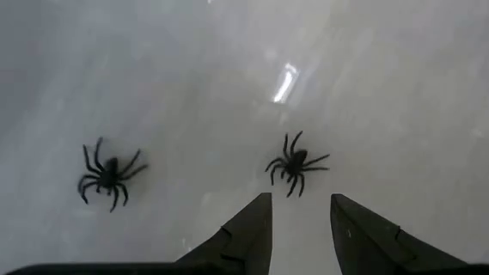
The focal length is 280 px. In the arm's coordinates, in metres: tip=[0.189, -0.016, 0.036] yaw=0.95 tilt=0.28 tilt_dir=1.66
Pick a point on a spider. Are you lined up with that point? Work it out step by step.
Spider: pixel (293, 166)
Where the gripper would land: (279, 179)
Gap right in the image: about 0.007 m
Gap up in the image: about 0.007 m
Image right, in the arm's axes = (cos(yaw), sin(yaw)) = (cos(0.95), sin(0.95)) = (0.582, 0.813)
Image up, in the arm's axes = (-sin(yaw), cos(yaw)) = (-0.813, 0.582)
Move = gap right * image right + gap up * image up = 0.007 * (0.582, 0.813) + 0.007 * (-0.813, 0.582) = (-0.002, 0.010) m
Goal = tip + move = (0.189, -0.016) + (-0.002, 0.010) = (0.187, -0.006) m
Length of the move = sqrt((-0.002)^2 + 0.010^2) = 0.010 m
Lined up (within 0.02 m)? 0.010 < 0.02, so yes
